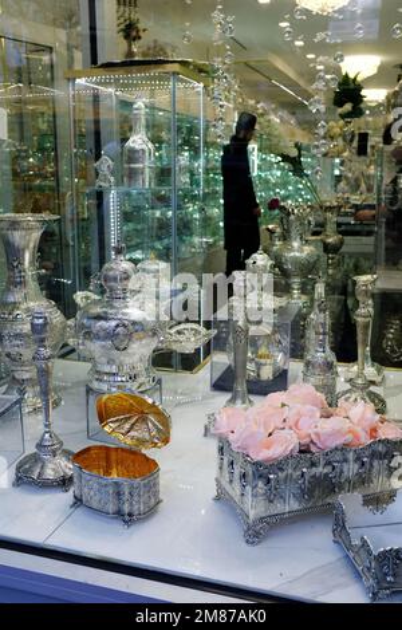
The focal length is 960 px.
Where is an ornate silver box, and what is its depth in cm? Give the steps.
Location: (123, 465)
Edges: (110, 515), (138, 396)
Apparent span = sqrt((138 - 110)**2 + (515 - 396)**2) = 122 px
True span ~ 19.9 cm
Distance from the camera = focal length * true span / apparent span = 960 * 19.9 / 122 = 156.6 cm
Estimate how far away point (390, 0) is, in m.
2.627
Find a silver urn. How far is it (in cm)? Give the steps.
Location: (118, 333)
Edges: (115, 248), (122, 389)
Apparent span = sqrt((122 - 115)**2 + (389 - 248)**2) = 141 px
True span ~ 26.0 cm
Distance from the camera = focal length * true span / apparent span = 960 * 26.0 / 141 = 177.0 cm
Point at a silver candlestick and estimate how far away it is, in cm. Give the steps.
Location: (48, 443)
Edges: (42, 311), (47, 485)
Apparent span = sqrt((47 - 42)**2 + (485 - 311)**2) = 174 px
True span ~ 29.4 cm
Distance from the camera = focal length * true span / apparent span = 960 * 29.4 / 174 = 162.2 cm
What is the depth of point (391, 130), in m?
2.564
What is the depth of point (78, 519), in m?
1.520
